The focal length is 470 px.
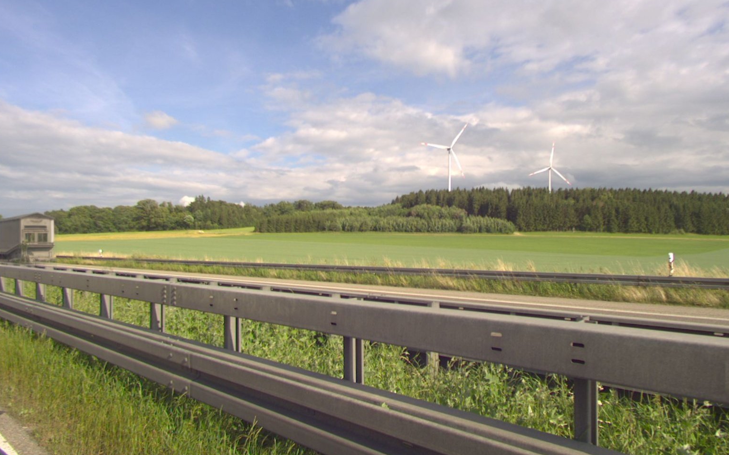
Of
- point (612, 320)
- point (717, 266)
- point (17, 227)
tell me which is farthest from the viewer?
point (17, 227)

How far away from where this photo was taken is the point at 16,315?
21.5 ft

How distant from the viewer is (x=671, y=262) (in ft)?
42.7

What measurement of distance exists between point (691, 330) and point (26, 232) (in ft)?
156

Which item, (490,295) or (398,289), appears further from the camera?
(398,289)

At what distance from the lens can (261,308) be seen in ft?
42.8

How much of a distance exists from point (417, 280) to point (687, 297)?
9.28 meters

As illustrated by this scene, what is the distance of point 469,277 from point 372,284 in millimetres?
4578

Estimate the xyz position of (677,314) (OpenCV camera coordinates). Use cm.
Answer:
(715, 193, 1050)

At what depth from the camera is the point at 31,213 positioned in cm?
4171

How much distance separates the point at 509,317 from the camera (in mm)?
10503

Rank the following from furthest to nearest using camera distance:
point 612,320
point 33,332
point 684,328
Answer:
point 612,320
point 684,328
point 33,332

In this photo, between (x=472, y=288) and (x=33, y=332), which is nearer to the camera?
(x=33, y=332)

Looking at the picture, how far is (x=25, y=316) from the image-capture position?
6334 mm

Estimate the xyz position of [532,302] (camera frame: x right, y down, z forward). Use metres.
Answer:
(4.72, 2.04, 13.08)

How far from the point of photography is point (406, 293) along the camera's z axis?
52.1 feet

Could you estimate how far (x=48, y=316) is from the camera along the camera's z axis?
550cm

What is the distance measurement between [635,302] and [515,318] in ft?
16.6

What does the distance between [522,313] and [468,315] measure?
134 centimetres

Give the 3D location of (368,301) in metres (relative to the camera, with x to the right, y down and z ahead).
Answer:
(0.13, 2.14, 13.93)

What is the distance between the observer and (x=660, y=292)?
1325cm

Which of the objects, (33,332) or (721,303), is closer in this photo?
(33,332)

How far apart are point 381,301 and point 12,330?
29.0 ft
